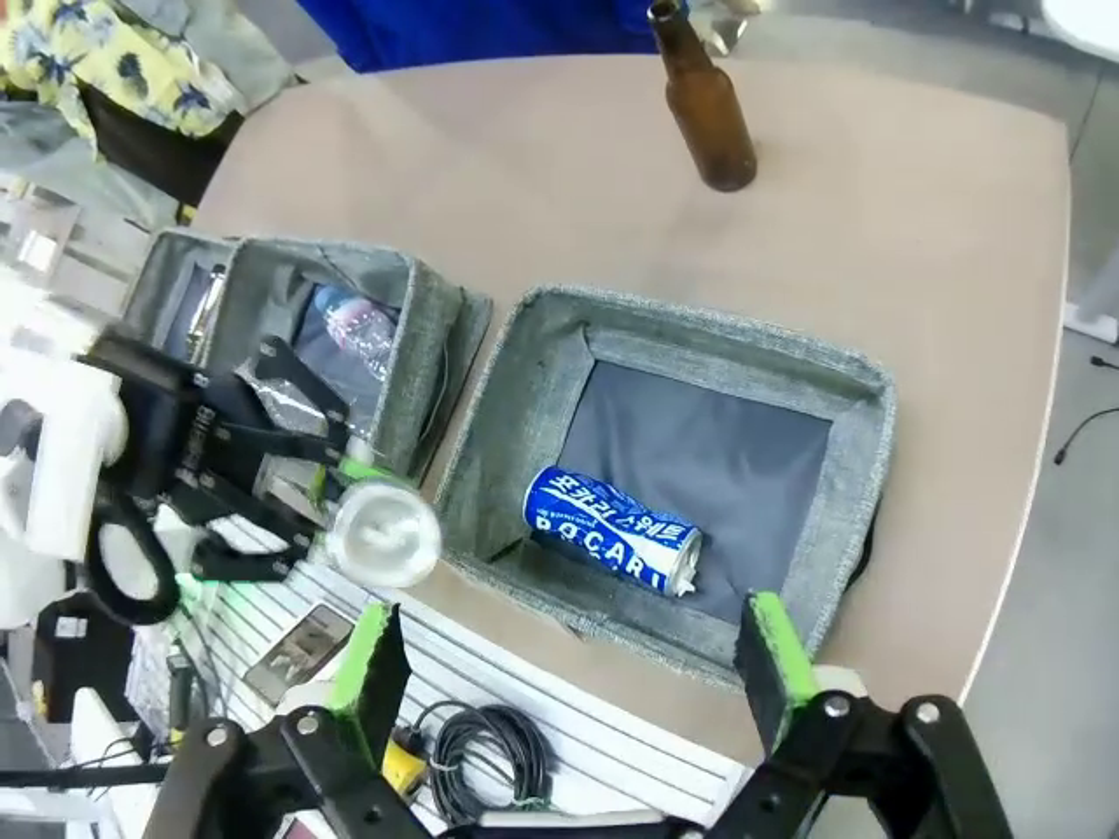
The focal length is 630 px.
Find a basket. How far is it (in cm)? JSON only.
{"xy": [691, 331], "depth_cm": 43.4}
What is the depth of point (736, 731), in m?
0.414
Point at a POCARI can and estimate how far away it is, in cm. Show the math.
Pixel: (612, 526)
Endpoints: (528, 489), (697, 569)
Size in pixels = √((697 - 528)² + (569 - 489)²) = 187 px
Physical size ≈ 13.6 cm
Distance from the camera = focal length · physical size / size in pixels = 630 · 13.6 / 187 = 45.8 cm
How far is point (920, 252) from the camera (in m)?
0.429
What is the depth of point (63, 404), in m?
0.199
